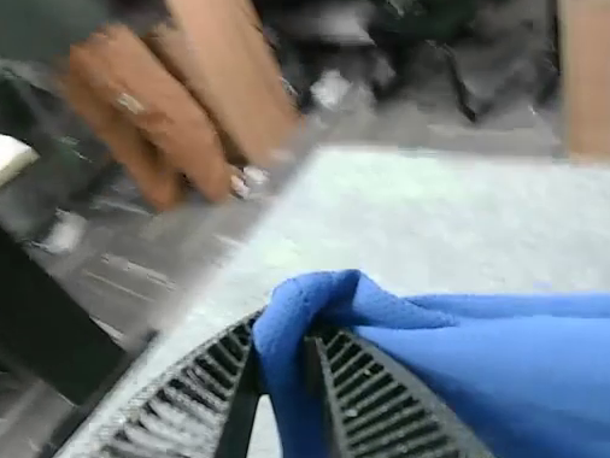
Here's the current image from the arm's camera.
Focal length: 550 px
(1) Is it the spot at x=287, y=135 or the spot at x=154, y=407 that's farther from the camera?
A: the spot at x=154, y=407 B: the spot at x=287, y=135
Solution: B
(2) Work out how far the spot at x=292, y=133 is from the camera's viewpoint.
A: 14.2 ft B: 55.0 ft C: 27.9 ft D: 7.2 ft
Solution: D
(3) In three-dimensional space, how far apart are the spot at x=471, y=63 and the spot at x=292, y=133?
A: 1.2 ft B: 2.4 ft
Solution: B
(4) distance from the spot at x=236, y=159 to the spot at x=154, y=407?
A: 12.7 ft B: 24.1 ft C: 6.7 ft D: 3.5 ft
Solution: C
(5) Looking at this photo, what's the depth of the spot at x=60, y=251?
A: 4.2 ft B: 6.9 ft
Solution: B
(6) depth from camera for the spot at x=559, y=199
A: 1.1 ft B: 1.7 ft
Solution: B
